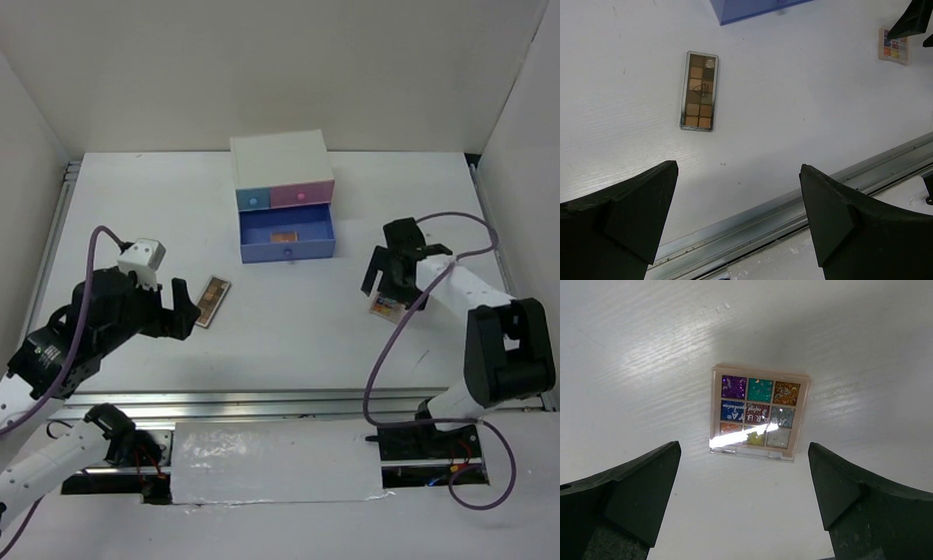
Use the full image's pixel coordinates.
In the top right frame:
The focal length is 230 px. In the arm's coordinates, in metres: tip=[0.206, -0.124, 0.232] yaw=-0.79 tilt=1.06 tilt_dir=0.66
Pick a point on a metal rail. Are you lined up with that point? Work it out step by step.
Metal rail: at (793, 204)
Where the gripper would land if lowered vertically: (712, 174)
Gap right in the picture: about 0.140 m
Gap up in the picture: about -0.049 m
Picture right, in the arm's axes = (cos(yaw), sin(yaw)) = (cos(-0.79), sin(-0.79)) = (0.704, -0.710)
Picture up, in the arm's axes = (-sin(yaw), cos(yaw)) = (0.710, 0.704)
Move = gap right * picture right + gap up * picture up = 0.140 * (0.704, -0.710) + (-0.049) * (0.710, 0.704) = (0.064, -0.134) m
Goal = tip + move = (0.206, -0.124) + (0.064, -0.134) = (0.270, -0.258) m
Distance to move = sqrt(0.064^2 + (-0.134)^2) = 0.148 m
Lined up (within 0.02 m)? 0.148 >= 0.02, so no
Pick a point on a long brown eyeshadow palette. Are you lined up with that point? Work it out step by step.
Long brown eyeshadow palette: at (699, 90)
Where the gripper would land if lowered vertically: (712, 174)
Gap right in the picture: about -0.025 m
Gap up in the picture: about 0.135 m
Picture right, in the arm's axes = (cos(yaw), sin(yaw)) = (cos(-0.79), sin(-0.79)) = (0.704, -0.710)
Picture up, in the arm's axes = (-sin(yaw), cos(yaw)) = (0.710, 0.704)
Move = gap right * picture right + gap up * picture up = -0.025 * (0.704, -0.710) + 0.135 * (0.710, 0.704) = (0.078, 0.113) m
Goal = tip + move = (0.206, -0.124) + (0.078, 0.113) = (0.284, -0.011) m
Distance to move = sqrt(0.078^2 + 0.113^2) = 0.137 m
Lined up (within 0.02 m)? 0.137 >= 0.02, so no
